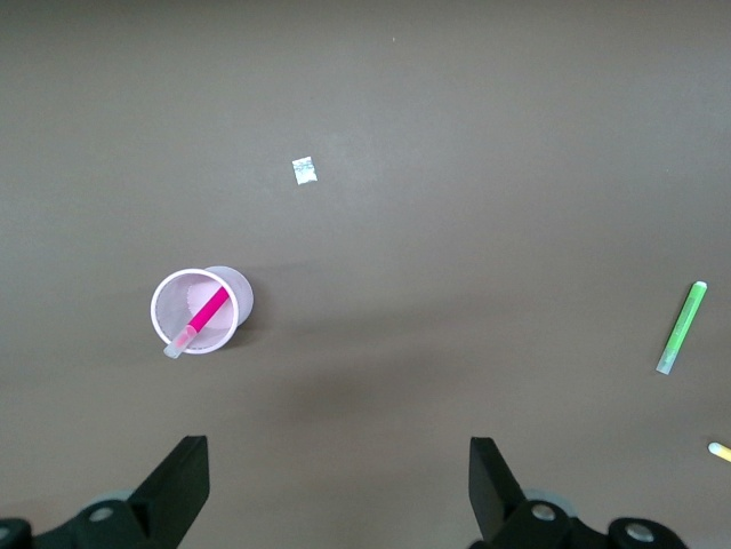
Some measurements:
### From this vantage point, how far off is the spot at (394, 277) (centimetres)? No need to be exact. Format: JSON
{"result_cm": 56}

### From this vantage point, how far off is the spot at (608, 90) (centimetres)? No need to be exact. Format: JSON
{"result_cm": 55}

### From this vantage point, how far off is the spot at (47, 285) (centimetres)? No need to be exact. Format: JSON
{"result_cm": 54}

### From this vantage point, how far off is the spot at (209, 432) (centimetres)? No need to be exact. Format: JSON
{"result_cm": 57}

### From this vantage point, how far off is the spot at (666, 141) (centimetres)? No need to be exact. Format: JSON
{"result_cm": 56}

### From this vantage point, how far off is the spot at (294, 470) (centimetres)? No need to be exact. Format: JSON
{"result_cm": 59}

